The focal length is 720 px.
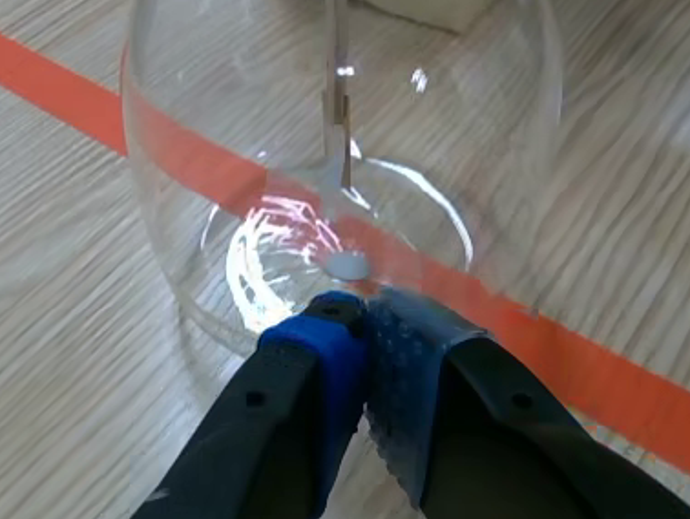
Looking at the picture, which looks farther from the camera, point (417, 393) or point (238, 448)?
point (417, 393)

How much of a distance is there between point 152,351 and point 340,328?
0.278 feet

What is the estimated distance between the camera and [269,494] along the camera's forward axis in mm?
80

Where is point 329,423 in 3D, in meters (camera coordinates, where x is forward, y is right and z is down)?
(0.109, -0.002, 0.025)

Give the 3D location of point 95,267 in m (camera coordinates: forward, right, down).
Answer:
(0.199, -0.070, 0.002)

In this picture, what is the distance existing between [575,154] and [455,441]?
147 mm

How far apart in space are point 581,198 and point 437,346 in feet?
0.415

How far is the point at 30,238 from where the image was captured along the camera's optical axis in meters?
0.206

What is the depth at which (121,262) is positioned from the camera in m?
0.200

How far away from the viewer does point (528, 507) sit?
83 millimetres

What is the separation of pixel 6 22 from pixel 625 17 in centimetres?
23.4

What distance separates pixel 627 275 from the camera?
0.195 meters

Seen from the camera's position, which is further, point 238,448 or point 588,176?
point 588,176

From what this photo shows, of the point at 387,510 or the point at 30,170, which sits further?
the point at 30,170

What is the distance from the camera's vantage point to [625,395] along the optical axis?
0.564ft

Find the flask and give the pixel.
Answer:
(342, 116)

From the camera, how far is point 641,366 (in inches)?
6.97

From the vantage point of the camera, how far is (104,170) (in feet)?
0.733
